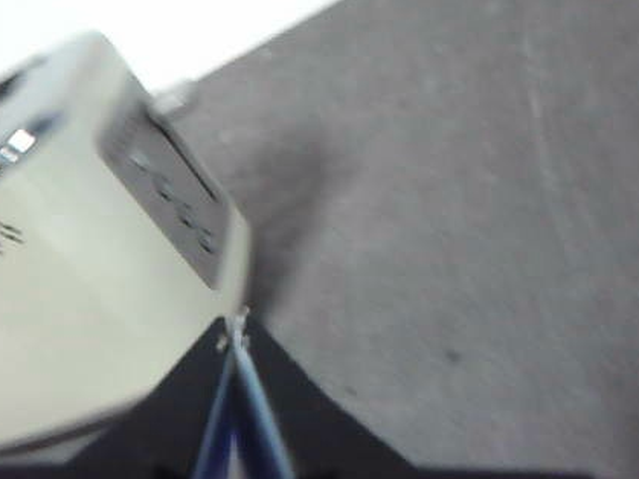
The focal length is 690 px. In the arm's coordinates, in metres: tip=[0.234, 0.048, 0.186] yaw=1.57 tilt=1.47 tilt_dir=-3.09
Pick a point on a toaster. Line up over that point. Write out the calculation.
Toaster: pixel (25, 295)
Going straight down, the gripper lands: below the image
Offset right in the image ≈ -0.150 m
Offset up in the image ≈ 0.191 m
Image right, in the arm's axes = (cos(yaw), sin(yaw)) = (cos(1.57), sin(1.57)) = (0.001, 1.000)
Image up, in the arm's axes = (-sin(yaw), cos(yaw)) = (-1.000, 0.001)
Move = offset right × image right + offset up × image up = -0.150 × (0.001, 1.000) + 0.191 × (-1.000, 0.001) = (-0.191, -0.150) m
Target = tip + move = (0.234, 0.048) + (-0.191, -0.150) = (0.043, -0.102) m
Length of the move = √((-0.191)² + (-0.150)²) = 0.243 m
Lined up before the move (within 0.02 m)? 0.243 ≥ 0.02, so no
